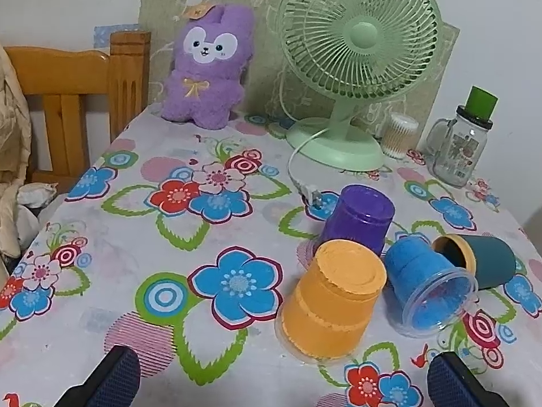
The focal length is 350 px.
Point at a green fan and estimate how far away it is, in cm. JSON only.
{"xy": [360, 23], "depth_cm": 34.9}
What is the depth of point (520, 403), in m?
0.26
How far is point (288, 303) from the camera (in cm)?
27.2
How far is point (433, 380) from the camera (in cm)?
10.5
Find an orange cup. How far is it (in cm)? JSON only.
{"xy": [326, 317], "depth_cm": 23.7}
